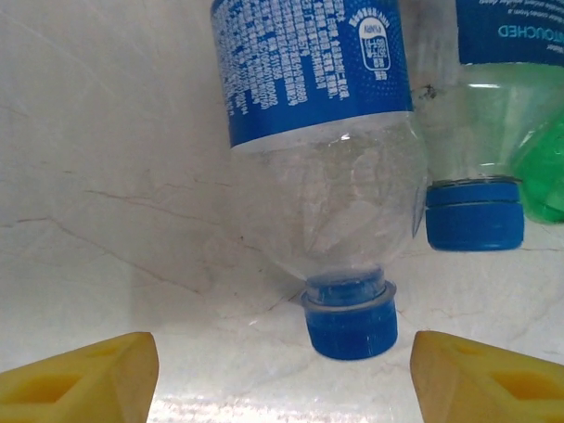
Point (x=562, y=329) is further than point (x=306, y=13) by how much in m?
by 0.083 m
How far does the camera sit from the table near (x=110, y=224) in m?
That's 0.131 m.
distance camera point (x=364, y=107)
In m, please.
Roughly 0.091 m.
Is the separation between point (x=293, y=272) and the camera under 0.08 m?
No.
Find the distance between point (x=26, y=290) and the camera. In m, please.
0.124 m, roughly.
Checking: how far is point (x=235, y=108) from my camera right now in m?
Its depth is about 0.100 m.
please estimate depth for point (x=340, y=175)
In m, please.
The camera is 0.096 m from point (x=340, y=175).
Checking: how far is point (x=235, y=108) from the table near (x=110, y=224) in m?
Roughly 0.066 m.
